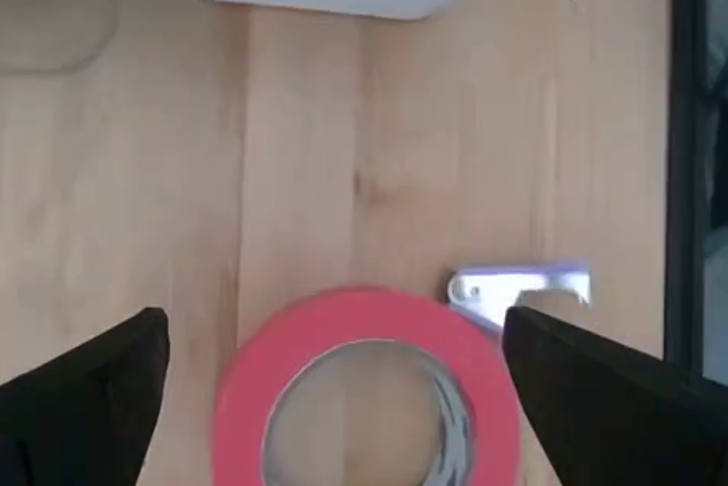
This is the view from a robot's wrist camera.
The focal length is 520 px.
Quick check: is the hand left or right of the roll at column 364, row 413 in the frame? left
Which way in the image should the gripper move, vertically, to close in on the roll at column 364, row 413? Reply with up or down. down
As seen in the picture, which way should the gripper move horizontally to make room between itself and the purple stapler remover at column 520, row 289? left
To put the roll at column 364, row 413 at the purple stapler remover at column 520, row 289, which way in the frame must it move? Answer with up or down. up
